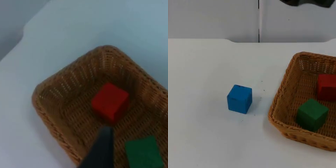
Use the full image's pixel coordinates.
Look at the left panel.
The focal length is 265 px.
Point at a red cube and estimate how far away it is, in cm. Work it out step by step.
Pixel: (110, 102)
Edges: (100, 116), (120, 88)
Apparent span = sqrt((120 - 100)^2 + (116 - 88)^2) = 34 px
Actual span: about 6.5 cm
Distance from the camera = focal length * actual span / apparent span = 265 * 6.5 / 34 = 50.7 cm
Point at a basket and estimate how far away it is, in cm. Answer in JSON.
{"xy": [54, 106], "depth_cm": 50.9}
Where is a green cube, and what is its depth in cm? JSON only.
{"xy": [143, 153], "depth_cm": 40.6}
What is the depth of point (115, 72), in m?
0.546
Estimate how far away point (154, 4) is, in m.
0.687
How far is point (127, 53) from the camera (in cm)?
60.1
